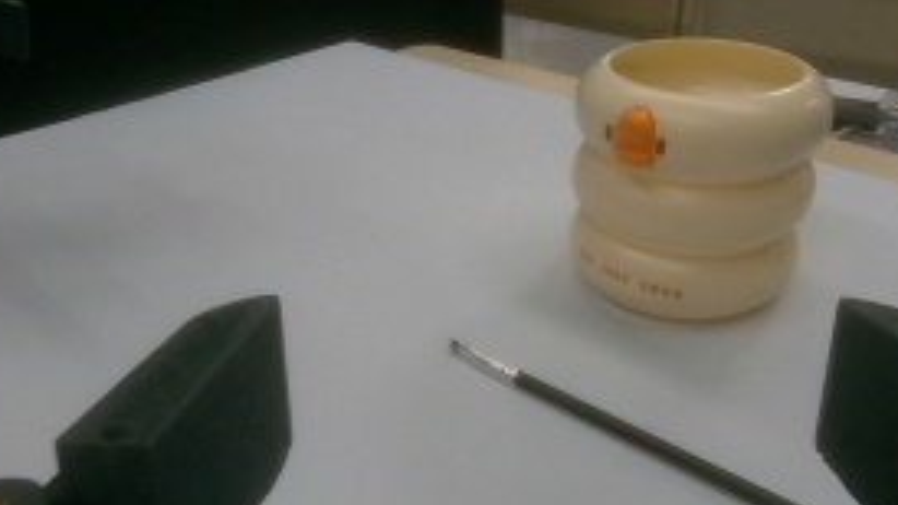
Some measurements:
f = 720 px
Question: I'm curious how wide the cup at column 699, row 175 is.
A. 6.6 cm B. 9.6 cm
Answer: B.

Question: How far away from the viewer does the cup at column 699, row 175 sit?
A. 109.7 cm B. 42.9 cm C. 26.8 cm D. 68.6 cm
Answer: C.

